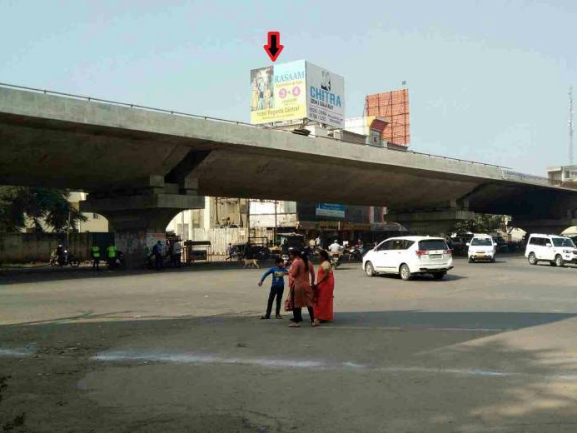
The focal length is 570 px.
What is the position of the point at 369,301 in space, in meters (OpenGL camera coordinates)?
(2.39, -2.52, -16.89)

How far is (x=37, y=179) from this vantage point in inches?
1288

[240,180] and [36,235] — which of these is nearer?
[240,180]

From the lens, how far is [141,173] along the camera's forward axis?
32739 mm

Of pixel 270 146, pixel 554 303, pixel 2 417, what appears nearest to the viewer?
pixel 2 417

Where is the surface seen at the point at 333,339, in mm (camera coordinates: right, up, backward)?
(818, -2233, -10400)

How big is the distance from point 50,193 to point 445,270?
42858 mm

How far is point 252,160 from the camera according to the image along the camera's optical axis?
35208 millimetres

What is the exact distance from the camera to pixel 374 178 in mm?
44093

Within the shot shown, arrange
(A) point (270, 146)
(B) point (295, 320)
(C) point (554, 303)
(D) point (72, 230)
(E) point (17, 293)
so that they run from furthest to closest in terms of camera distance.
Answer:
(D) point (72, 230), (A) point (270, 146), (E) point (17, 293), (C) point (554, 303), (B) point (295, 320)

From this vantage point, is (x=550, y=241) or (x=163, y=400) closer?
(x=163, y=400)

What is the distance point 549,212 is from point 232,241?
37.7 m

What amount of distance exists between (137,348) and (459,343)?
543cm

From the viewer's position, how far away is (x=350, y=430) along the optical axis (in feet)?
17.4

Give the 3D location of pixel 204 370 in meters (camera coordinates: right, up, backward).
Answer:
(-1.17, -2.13, -7.97)

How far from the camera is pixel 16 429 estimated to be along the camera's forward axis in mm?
5405

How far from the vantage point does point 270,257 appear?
47.6 meters

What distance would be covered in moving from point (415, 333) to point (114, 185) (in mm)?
27384

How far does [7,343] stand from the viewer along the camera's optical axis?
10.3 meters

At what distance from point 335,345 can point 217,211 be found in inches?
2266

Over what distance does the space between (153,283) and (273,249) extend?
21.8 m

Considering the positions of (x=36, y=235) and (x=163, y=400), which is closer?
(x=163, y=400)

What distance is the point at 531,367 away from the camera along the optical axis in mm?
7681
